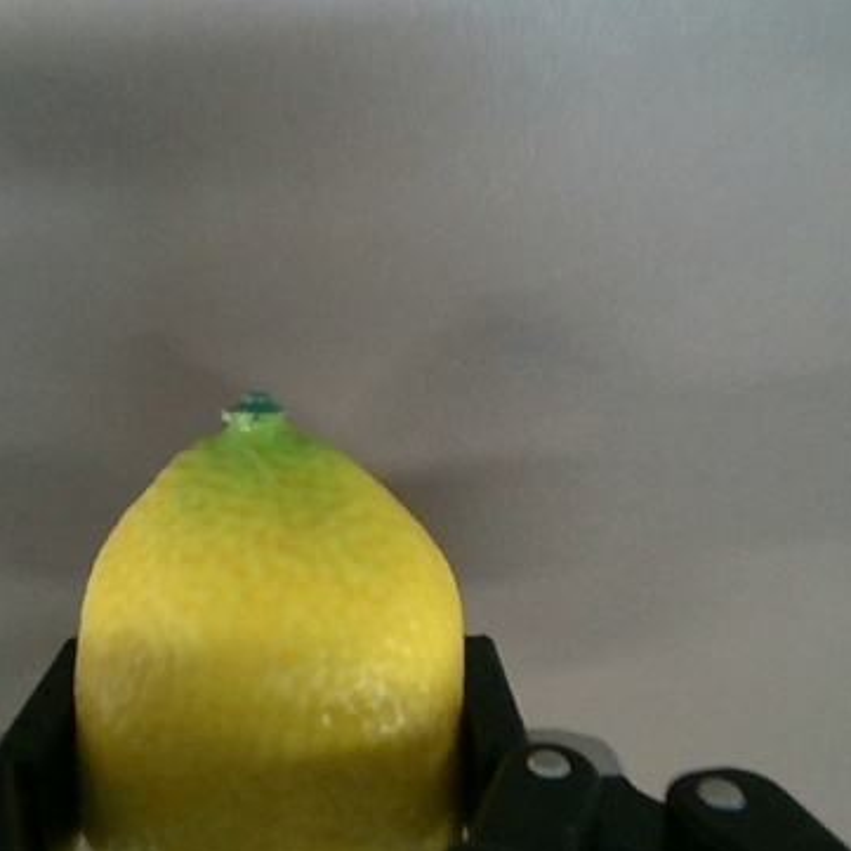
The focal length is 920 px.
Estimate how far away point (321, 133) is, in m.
0.170
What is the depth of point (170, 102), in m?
0.169
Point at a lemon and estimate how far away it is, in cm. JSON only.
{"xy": [269, 673], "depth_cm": 11.8}
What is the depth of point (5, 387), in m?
0.191
